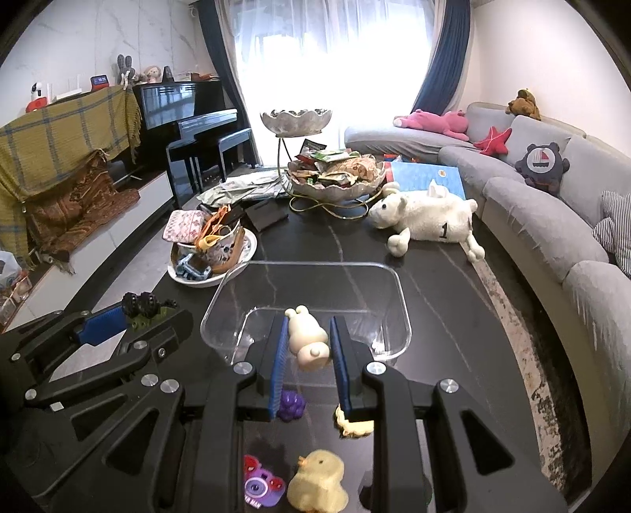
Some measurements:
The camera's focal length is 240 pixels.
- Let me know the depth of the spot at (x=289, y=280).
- Depth: 0.364 metres.
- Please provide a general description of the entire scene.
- The photo shows a living room with a dark, veined table in the centre, bearing small toys, a clear container, a basket of assorted items and a white plush animal. A grey sofa with plush toys and cushions curves along the right side, while a black piano and a plaid cloth are on the left. Bright light enters through a curtained window at the back, and a black gripper with blue-edged fingers occupies the foreground.
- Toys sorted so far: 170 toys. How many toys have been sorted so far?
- 170 toys
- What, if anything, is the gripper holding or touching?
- A small cream-coloured toy figure
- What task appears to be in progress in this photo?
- Placing small toys in a bin
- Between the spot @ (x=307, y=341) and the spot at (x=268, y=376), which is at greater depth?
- The spot @ (x=307, y=341) sits farther back.
